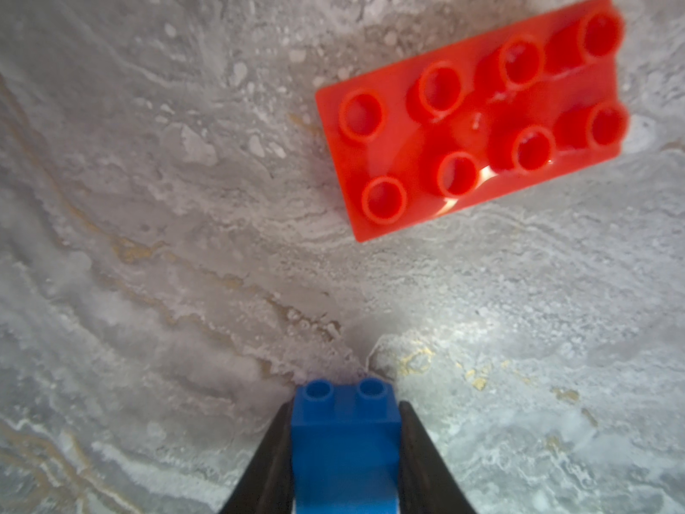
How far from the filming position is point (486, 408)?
0.102m

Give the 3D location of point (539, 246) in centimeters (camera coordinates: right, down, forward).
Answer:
(6.1, -0.3, 8.9)

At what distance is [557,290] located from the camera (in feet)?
0.303

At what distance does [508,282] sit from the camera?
9.1cm

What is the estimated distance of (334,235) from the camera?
0.085m

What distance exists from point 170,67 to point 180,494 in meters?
0.128

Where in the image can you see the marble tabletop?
[118, 223]

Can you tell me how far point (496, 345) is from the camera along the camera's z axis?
0.096m

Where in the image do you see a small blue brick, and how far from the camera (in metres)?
(343,449), 0.081 metres

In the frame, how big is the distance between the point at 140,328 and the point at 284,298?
44 mm

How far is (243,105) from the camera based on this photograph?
0.248 feet

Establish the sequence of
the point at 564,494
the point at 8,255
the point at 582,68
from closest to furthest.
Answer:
the point at 582,68
the point at 8,255
the point at 564,494

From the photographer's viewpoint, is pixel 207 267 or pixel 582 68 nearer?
pixel 582 68

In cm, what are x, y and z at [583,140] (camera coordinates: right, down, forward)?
(5.1, -2.3, 5.9)

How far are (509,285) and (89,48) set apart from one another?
130 mm

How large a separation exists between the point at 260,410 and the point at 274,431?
2.0 cm

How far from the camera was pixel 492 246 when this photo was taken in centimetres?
8.8

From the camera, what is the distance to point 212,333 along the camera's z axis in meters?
0.090

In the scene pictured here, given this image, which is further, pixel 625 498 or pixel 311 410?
pixel 625 498
